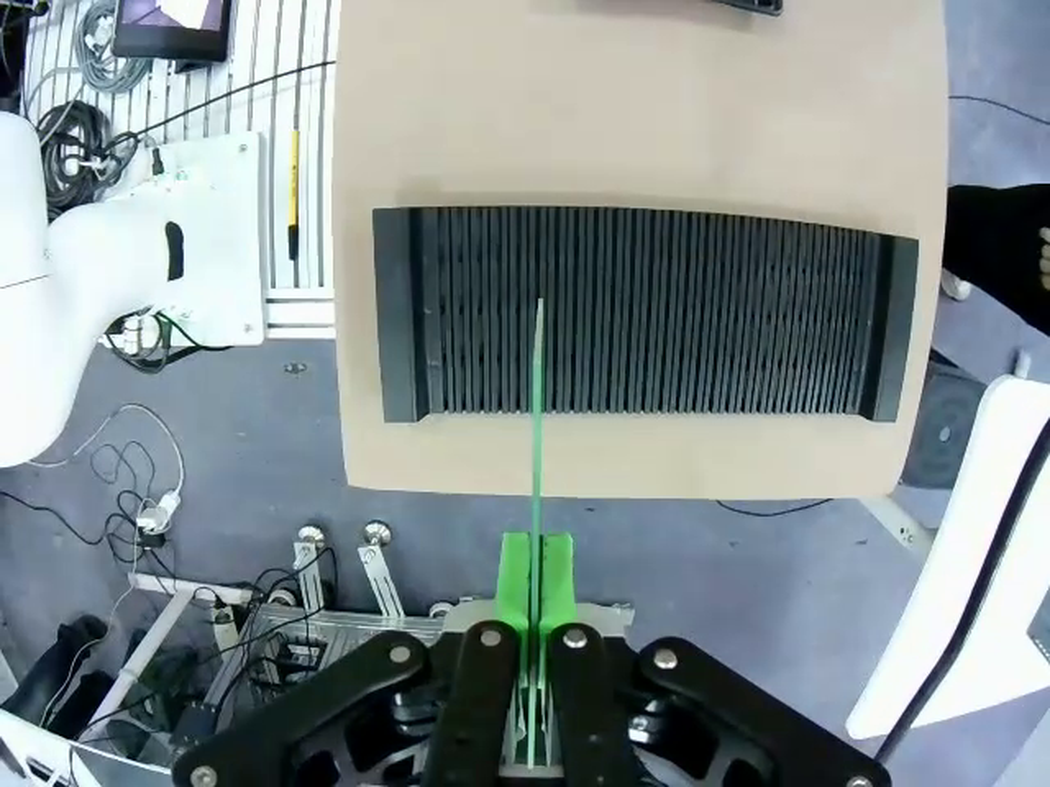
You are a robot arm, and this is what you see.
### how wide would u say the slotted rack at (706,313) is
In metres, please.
Around 0.177 m.

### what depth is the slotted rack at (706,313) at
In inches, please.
Around 19.2 in.

